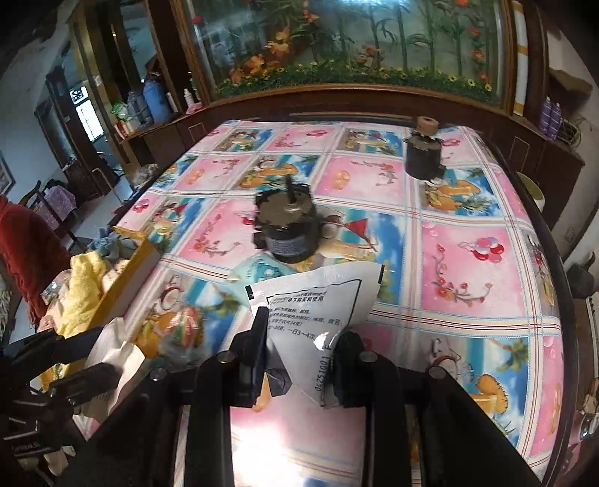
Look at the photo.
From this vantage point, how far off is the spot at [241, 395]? 6.7 cm
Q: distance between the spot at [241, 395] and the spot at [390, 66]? 131.0 cm
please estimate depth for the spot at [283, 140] 46.4 cm
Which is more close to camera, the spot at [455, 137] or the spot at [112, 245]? The spot at [112, 245]
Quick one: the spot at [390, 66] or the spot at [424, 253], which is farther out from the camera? The spot at [390, 66]
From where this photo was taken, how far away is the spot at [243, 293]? 21.4 cm
